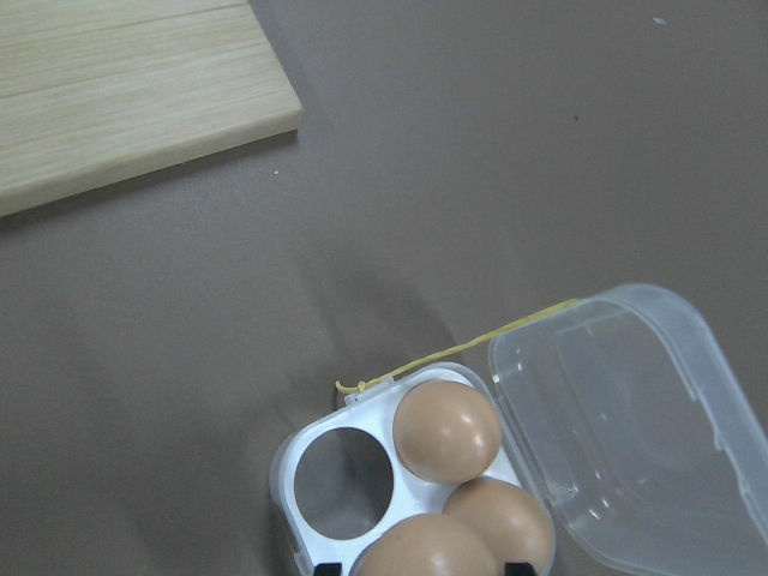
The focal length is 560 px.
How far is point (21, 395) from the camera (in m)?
0.217
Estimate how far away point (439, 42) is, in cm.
34.8
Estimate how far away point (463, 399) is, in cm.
22.6
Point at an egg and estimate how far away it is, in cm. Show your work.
Position in the image: (447, 426)
Edges: (393, 432), (501, 432)
Apparent size = 501 - 393 = 108 px
Physical size: about 4.4 cm
Depth = focal length * physical size / apparent size = 560 * 4.4 / 108 = 22.8 cm
